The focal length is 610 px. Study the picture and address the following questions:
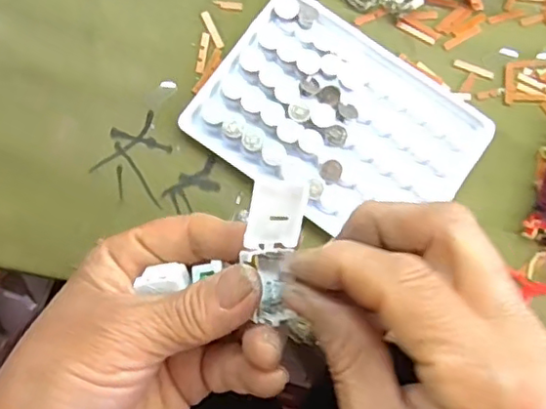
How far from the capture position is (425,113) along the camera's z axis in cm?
30.6

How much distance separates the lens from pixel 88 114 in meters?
0.296

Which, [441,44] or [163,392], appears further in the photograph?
[441,44]

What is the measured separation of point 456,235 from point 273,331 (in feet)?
0.245

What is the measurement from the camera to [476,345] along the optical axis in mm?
164

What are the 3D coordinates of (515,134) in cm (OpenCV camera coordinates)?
(12.5, -3.7, 31.4)

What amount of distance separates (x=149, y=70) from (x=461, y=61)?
0.162 meters

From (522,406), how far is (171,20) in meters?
0.234

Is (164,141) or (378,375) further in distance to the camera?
(164,141)

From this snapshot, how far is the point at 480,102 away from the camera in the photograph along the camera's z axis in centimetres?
31.3

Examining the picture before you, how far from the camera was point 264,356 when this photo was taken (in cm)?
21.4

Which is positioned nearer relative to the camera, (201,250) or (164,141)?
(201,250)

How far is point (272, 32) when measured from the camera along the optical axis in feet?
0.988

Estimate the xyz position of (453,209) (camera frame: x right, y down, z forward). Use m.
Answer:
(0.055, 0.001, 0.186)

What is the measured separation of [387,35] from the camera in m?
0.314

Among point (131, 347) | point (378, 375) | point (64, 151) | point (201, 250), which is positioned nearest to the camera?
point (378, 375)

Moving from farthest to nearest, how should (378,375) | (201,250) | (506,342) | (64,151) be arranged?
(64,151) → (201,250) → (378,375) → (506,342)

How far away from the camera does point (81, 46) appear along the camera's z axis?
296 mm

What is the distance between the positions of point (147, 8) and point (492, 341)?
0.750 ft

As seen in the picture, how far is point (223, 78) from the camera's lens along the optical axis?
11.68 inches

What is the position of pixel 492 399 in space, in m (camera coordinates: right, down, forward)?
(0.055, 0.049, 0.160)

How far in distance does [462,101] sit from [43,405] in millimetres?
233
